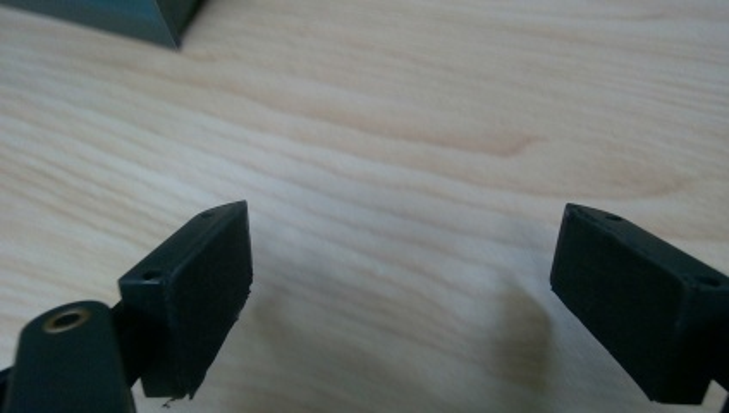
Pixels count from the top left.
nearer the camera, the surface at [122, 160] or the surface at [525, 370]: The surface at [525, 370].
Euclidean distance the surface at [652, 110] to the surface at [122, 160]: 20.1 cm.
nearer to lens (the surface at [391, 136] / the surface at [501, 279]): The surface at [501, 279].
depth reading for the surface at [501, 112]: 14.4 cm.
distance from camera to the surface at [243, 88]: 15.1 cm.
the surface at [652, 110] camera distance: 14.5 cm.
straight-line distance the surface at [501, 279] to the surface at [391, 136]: 6.3 cm.
